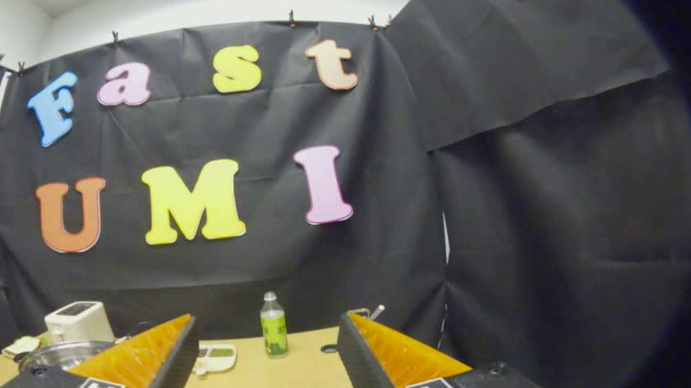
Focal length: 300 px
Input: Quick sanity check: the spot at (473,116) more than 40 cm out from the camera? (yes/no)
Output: yes
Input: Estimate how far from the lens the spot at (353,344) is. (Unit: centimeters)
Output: roughly 11.5 cm
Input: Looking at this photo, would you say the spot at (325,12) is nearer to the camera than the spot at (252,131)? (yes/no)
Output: no
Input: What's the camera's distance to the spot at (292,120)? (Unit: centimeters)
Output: roughly 103.6 cm
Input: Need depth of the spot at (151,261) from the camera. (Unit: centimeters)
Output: roughly 81.0 cm
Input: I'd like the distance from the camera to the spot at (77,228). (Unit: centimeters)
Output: roughly 69.1 cm
